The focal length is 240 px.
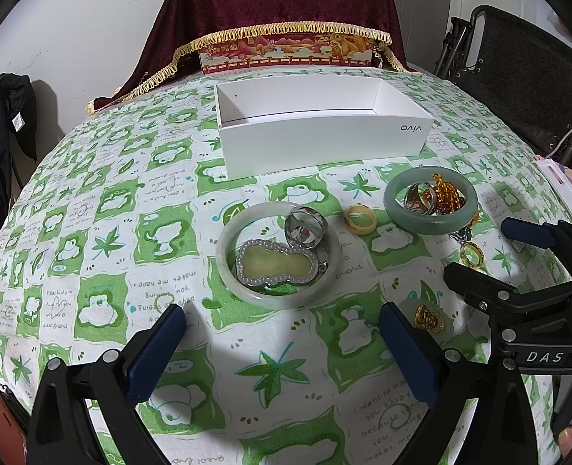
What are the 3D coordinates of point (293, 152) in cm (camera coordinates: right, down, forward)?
(0.5, -5.9, 16.7)

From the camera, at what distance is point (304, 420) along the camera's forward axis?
7.8 cm

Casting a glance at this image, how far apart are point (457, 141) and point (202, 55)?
1.682ft

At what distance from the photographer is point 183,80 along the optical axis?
405 mm

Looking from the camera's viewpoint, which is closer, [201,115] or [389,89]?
[389,89]

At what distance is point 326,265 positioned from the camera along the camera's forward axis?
125 mm

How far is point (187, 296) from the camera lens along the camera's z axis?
11.5 centimetres

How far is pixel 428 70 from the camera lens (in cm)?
61.3

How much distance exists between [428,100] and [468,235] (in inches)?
12.39

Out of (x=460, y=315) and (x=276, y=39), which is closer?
(x=460, y=315)

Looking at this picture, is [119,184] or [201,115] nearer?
[119,184]

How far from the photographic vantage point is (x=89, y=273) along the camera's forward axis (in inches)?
4.61

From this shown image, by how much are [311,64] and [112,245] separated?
0.538 meters

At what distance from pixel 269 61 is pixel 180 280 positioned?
0.513m

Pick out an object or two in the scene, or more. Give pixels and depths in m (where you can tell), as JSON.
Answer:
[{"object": "decorated box", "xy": [289, 53], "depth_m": 0.416}, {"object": "yellow band ring", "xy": [360, 219]}, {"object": "gold charm", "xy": [429, 317], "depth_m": 0.104}, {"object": "pale jade bangle", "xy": [227, 269]}, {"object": "black jacket", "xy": [1, 139]}, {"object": "brown case", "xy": [6, 424]}]

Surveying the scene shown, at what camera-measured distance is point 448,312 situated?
0.108 metres

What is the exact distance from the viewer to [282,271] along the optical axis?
123mm

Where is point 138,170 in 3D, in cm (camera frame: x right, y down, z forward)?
(-13.5, -5.8, 18.1)
